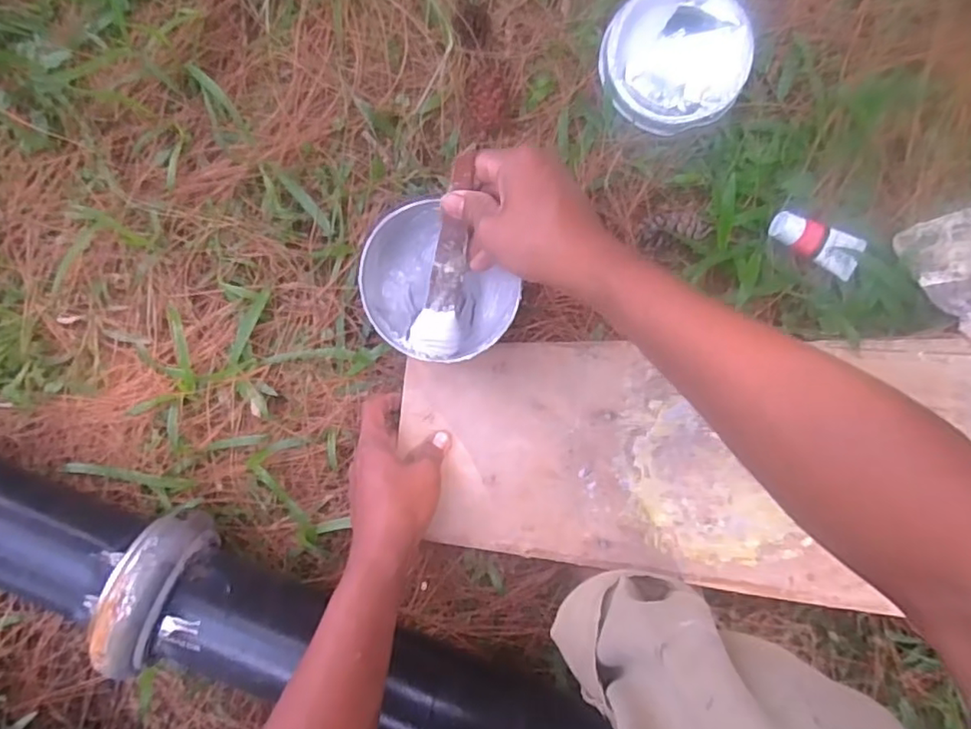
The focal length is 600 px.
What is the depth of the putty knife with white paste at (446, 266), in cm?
46.0
